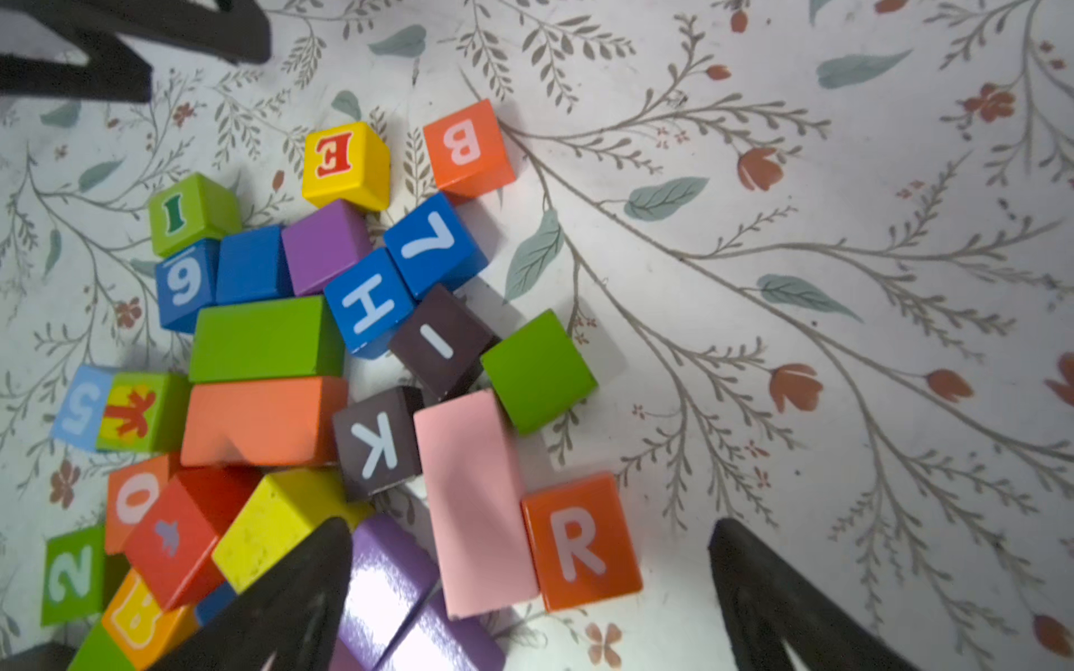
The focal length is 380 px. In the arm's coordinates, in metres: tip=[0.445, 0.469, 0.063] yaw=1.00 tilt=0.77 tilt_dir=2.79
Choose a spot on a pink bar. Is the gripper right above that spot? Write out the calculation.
Pink bar: at (472, 500)
Spot straight below the gripper: (547, 529)
Gap right in the image ≈ -0.023 m
Gap up in the image ≈ 0.007 m
Image right, in the arm's axes = (cos(yaw), sin(yaw)) = (cos(1.00), sin(1.00)) = (0.540, 0.841)
Image up, in the arm's axes = (-sin(yaw), cos(yaw)) = (-0.841, 0.540)
Move = gap right · image right + gap up · image up = -0.023 · (0.540, 0.841) + 0.007 · (-0.841, 0.540) = (-0.018, -0.016) m
Target = tip + move = (0.445, 0.469) + (-0.018, -0.016) = (0.427, 0.453) m
Length of the move = √((-0.018)² + (-0.016)²) = 0.024 m
Lined up (within 0.02 m)? 0.024 ≥ 0.02, so no
